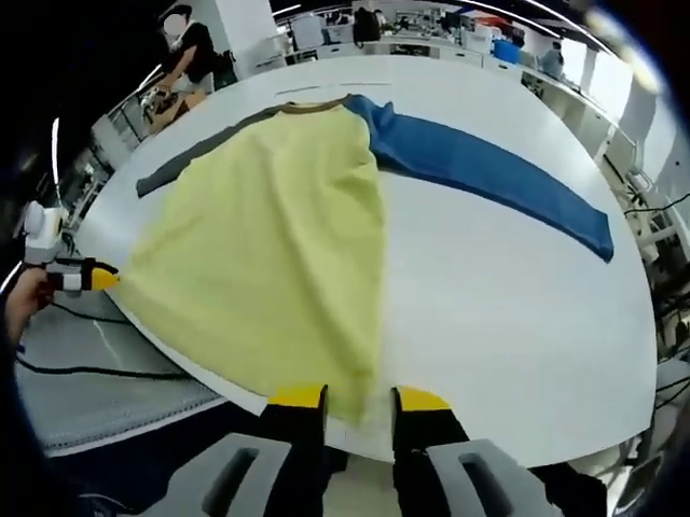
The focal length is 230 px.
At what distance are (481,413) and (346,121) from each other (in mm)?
338

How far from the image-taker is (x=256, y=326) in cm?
14.4

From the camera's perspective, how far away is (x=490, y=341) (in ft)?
0.400

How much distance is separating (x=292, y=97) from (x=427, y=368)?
0.542m

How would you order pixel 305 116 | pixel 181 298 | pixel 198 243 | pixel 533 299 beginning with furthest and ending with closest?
pixel 305 116 → pixel 198 243 → pixel 181 298 → pixel 533 299

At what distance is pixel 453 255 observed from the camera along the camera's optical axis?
151mm

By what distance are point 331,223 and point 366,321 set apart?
0.080m

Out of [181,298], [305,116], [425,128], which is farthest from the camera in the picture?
[305,116]

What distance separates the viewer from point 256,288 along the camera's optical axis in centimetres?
15.7

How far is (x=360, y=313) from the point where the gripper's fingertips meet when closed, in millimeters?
37

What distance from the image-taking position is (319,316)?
139 mm

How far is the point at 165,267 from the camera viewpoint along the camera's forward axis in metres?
0.184

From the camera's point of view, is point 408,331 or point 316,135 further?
point 316,135

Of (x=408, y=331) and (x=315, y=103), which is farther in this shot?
(x=315, y=103)

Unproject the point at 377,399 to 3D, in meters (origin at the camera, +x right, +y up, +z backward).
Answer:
(0.013, -0.067, -0.117)

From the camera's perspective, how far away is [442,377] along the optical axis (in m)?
0.117

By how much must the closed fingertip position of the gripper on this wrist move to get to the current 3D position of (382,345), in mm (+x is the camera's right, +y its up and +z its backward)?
(5, 17, -3)

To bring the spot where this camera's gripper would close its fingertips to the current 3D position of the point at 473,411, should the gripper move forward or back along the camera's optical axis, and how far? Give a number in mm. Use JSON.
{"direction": "back", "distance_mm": 23}

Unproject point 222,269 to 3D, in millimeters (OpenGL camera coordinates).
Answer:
(-111, 9, -169)

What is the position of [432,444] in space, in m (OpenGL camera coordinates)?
(0.027, -0.056, -0.060)

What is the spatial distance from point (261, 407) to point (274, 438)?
0.077 m

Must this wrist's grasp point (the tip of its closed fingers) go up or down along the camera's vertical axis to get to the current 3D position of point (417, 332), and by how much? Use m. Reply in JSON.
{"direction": "up", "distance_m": 0.024}

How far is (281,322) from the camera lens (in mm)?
143

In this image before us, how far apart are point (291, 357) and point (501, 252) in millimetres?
167

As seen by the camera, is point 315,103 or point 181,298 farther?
point 315,103

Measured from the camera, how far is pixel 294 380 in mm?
126

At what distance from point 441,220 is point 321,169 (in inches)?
4.81
